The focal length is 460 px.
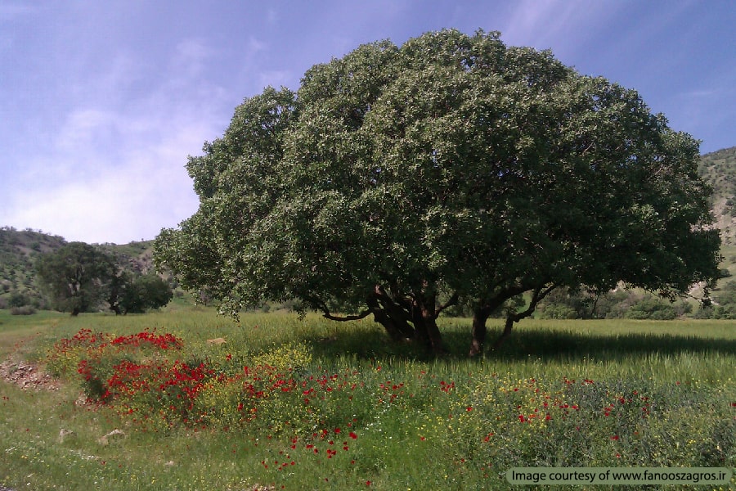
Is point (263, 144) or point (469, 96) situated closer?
point (469, 96)

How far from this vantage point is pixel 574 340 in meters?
17.9

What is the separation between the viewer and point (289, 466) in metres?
7.96

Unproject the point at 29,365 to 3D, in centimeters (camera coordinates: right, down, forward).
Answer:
(-1357, 480, 1823)

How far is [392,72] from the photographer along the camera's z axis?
1446 cm

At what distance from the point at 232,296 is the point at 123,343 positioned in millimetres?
5966

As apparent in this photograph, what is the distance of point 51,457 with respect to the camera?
8.41 metres

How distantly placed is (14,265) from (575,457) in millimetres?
91339

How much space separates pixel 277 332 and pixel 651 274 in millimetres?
13116

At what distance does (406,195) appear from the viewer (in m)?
12.0

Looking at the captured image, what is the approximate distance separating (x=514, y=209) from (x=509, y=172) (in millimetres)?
1642

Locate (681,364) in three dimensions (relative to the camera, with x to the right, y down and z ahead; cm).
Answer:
(746, 283, 1083)

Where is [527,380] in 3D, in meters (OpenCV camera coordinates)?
(3.20, 2.71, 9.16)

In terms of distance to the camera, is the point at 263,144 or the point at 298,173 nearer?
the point at 298,173

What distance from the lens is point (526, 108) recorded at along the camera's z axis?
12023 mm

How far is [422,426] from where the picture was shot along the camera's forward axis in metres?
8.15

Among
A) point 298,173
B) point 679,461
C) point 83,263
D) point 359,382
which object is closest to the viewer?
point 679,461

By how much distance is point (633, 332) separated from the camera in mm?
21891

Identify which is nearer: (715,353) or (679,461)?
(679,461)

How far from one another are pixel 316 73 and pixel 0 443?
13.3m

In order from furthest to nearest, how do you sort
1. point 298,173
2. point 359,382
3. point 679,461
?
point 298,173 → point 359,382 → point 679,461

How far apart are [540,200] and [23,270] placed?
3369 inches

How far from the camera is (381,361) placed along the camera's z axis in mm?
12836
